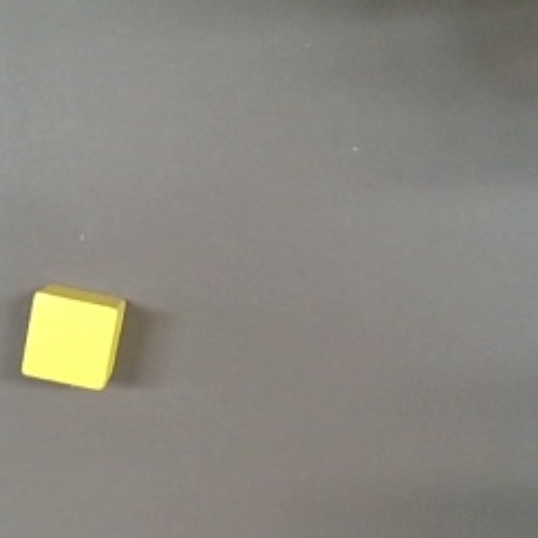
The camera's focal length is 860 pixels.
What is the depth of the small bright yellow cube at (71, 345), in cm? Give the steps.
Physical size ≈ 5.3 cm
Edges: (64, 381), (82, 291)
Size in pixels = √((82 - 64)² + (381 - 291)²) = 92 px
Distance = focal length · physical size / size in pixels = 860 · 5.3 / 92 = 49.5 cm
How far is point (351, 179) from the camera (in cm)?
51.2
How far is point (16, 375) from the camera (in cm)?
54.3
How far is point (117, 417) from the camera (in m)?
0.545
